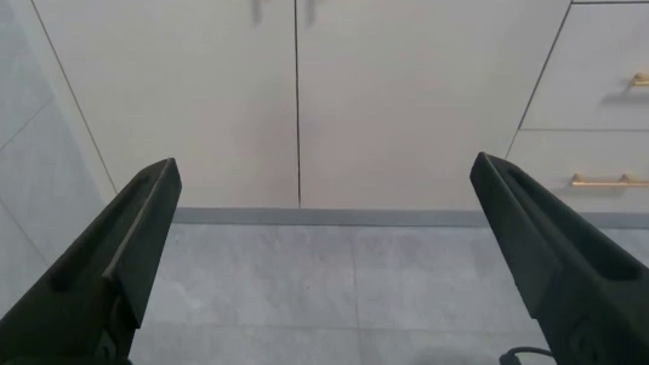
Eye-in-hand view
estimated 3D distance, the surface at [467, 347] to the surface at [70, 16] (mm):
854
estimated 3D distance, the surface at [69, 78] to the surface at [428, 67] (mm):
564
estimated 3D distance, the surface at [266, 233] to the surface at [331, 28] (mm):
521
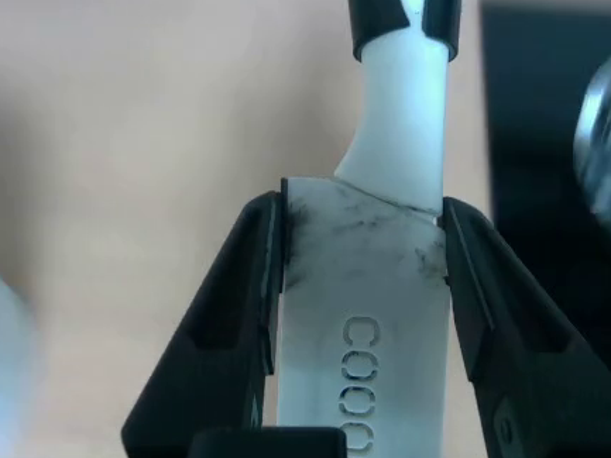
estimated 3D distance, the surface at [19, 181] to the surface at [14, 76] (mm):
104
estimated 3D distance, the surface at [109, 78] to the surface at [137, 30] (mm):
54
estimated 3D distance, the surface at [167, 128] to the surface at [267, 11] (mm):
141
